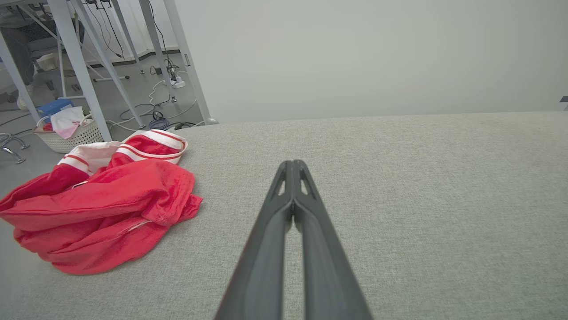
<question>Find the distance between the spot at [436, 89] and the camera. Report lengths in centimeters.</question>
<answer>Its depth is about 63.1 cm.</answer>
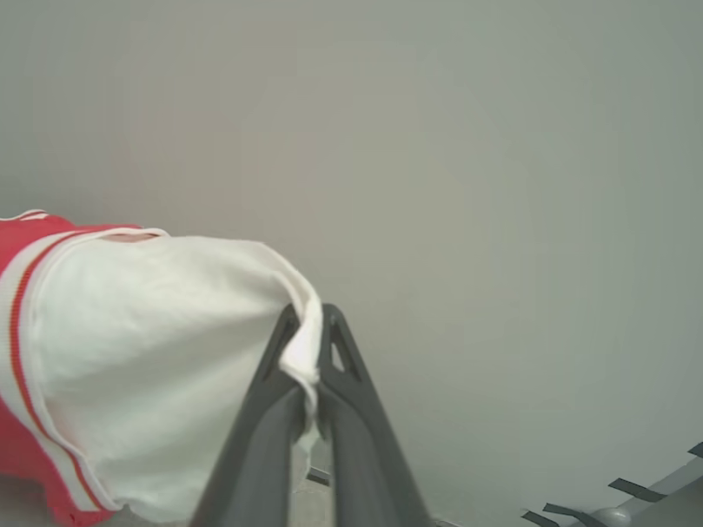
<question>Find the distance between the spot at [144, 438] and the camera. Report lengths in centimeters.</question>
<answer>Its depth is about 12.9 cm.</answer>
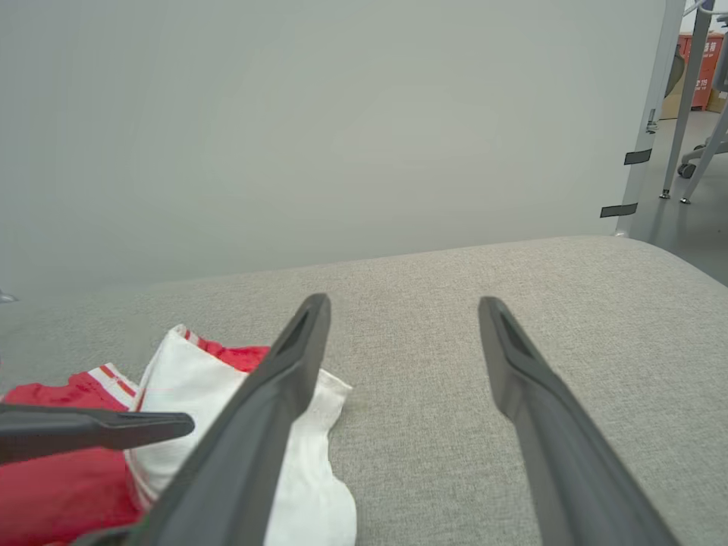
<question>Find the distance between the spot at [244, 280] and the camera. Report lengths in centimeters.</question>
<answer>Its depth is about 42.1 cm.</answer>
